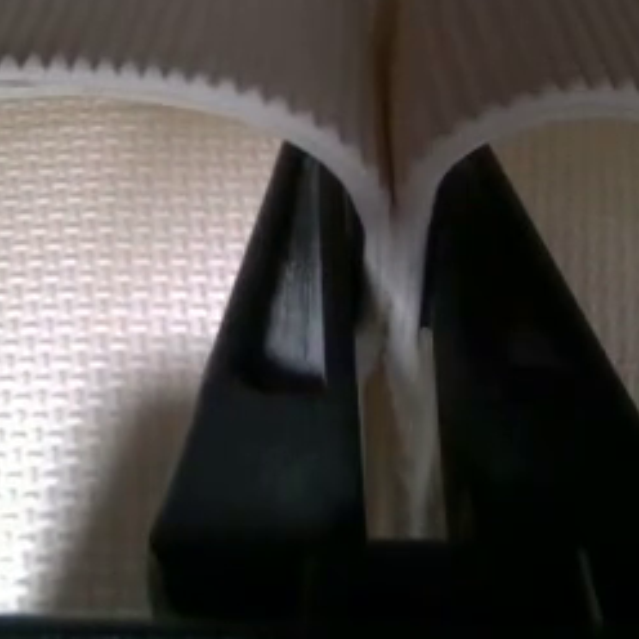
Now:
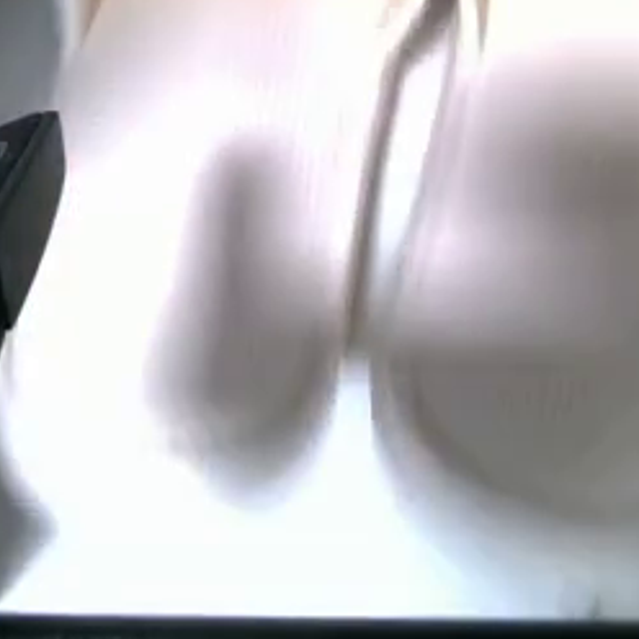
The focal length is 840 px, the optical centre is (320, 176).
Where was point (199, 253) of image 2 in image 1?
out of view
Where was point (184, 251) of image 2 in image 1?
out of view
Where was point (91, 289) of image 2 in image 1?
out of view
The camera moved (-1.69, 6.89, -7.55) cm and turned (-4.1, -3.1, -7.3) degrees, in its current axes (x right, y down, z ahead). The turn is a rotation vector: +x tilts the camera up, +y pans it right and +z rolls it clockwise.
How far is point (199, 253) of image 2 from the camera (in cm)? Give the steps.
Same point in image 1: out of view, so can't triangulate
Estimated depth ≈ 16.5 cm
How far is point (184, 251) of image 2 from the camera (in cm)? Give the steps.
Same point in image 1: out of view, so can't triangulate
Estimated depth ≈ 16.5 cm
